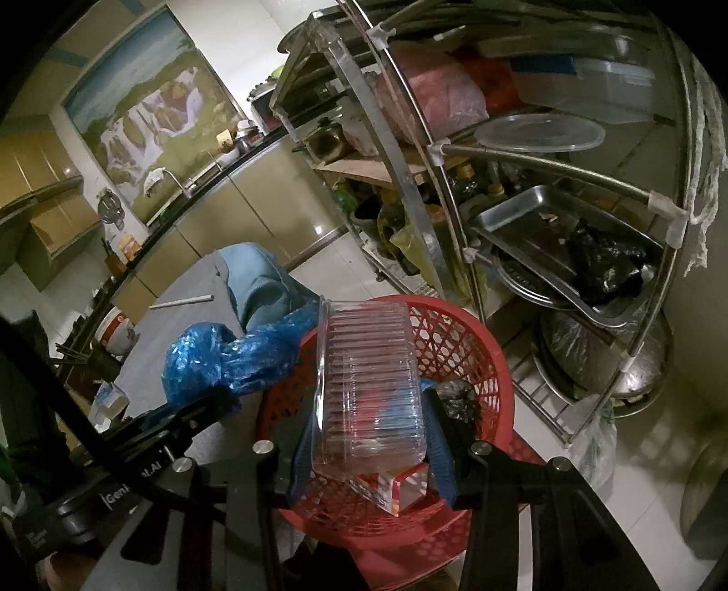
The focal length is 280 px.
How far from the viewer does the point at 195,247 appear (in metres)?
1.366

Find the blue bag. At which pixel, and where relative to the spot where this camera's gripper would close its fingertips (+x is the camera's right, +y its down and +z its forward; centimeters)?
(227, 358), offset (-9.0, -1.2, 3.0)

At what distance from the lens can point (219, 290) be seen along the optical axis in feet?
1.218

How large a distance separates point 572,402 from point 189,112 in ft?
8.219

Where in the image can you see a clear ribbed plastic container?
(368, 382)

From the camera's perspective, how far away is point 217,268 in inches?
19.63

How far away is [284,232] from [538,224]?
1.441 meters

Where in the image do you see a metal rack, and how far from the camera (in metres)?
[558, 167], 0.178 metres

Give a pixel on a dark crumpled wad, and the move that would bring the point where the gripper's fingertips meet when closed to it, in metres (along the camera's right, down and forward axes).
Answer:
[457,400], offset (0.086, 0.043, 0.127)

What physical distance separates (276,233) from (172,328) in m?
1.219

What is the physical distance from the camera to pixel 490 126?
28.1 centimetres

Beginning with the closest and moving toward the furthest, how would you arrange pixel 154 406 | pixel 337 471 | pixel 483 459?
pixel 483 459 < pixel 337 471 < pixel 154 406

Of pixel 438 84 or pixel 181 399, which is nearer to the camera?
pixel 181 399

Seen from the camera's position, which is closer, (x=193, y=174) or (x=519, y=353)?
(x=519, y=353)

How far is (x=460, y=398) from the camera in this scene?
10.08 inches

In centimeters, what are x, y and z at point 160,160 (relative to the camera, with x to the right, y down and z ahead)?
(-151.0, -116.4, 136.0)

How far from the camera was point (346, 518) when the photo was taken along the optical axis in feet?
0.662

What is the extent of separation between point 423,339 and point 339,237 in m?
1.500

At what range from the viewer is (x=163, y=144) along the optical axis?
1.305 metres

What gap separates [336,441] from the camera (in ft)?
0.337

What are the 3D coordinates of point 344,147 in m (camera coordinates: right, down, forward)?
(-0.071, -0.522, 0.729)
